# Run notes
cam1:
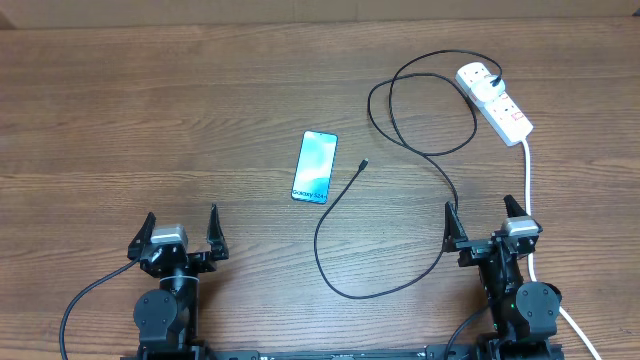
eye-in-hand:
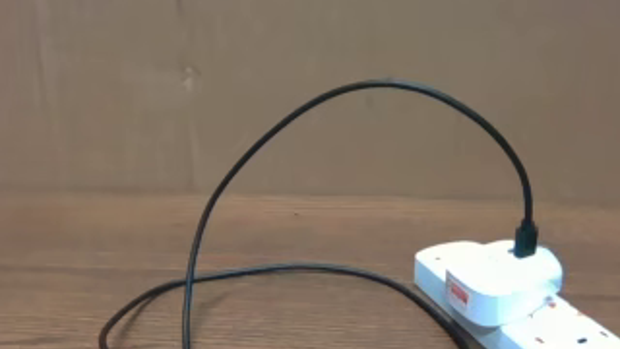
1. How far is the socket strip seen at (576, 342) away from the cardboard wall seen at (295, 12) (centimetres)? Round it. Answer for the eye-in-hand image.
37
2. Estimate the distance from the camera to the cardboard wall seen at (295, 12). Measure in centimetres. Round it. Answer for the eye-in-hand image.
58
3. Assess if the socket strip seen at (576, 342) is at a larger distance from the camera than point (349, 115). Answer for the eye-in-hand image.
nope
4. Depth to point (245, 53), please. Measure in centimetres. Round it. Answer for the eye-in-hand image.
60
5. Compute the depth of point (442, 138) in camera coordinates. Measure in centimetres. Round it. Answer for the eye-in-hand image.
61
